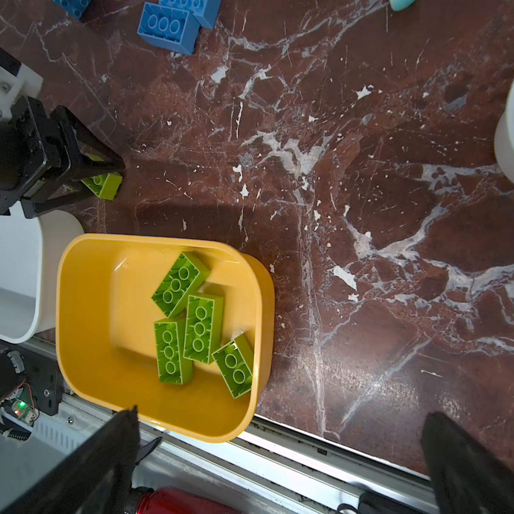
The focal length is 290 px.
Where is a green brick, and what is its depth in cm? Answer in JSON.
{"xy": [205, 306], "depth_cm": 29.9}
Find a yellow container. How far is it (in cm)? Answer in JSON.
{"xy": [114, 268], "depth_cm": 36.1}
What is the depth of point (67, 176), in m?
0.274
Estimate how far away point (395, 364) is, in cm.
25.9
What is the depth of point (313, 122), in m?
0.280
